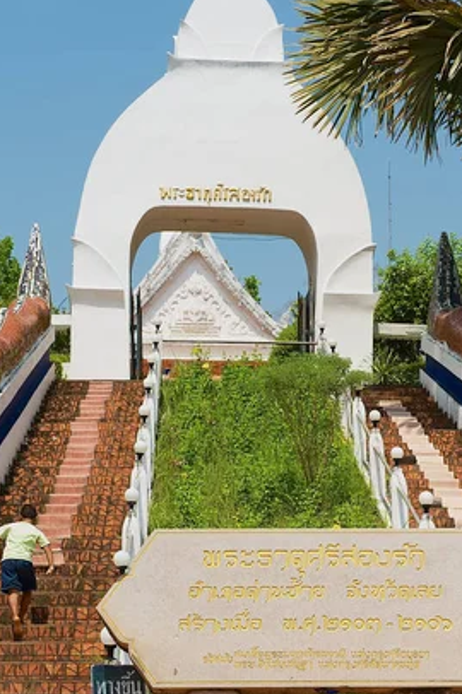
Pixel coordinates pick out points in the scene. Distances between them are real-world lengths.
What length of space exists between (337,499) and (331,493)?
129 millimetres

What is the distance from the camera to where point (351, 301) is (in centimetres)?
2165

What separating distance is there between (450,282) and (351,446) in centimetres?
539

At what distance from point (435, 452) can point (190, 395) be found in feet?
10.3

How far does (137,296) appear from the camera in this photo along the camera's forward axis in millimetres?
21577

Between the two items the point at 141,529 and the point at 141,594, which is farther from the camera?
the point at 141,529

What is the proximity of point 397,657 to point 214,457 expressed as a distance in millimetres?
7187

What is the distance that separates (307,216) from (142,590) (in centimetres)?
1351

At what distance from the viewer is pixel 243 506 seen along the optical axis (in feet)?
45.7

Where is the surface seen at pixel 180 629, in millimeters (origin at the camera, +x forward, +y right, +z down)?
(8573, -268, 1502)

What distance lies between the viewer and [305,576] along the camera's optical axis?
8681 millimetres

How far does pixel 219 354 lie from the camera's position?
31.0 meters

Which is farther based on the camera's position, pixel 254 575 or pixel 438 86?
pixel 438 86

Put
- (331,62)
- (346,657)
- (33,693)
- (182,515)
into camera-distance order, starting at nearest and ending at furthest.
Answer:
(346,657) → (33,693) → (182,515) → (331,62)

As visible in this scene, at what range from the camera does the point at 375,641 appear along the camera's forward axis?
8581mm

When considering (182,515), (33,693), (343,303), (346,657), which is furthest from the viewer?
(343,303)

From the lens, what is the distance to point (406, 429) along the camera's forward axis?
17046mm

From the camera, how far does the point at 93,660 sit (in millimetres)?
10518

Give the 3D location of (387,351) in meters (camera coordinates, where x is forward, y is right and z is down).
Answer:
(27.05, 2.61, 0.07)

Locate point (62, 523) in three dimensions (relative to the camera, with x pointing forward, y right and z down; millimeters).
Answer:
(13710, -1424, 1497)

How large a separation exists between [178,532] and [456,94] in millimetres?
8808

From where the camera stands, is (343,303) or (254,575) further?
(343,303)

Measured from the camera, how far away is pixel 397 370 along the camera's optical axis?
25488 mm
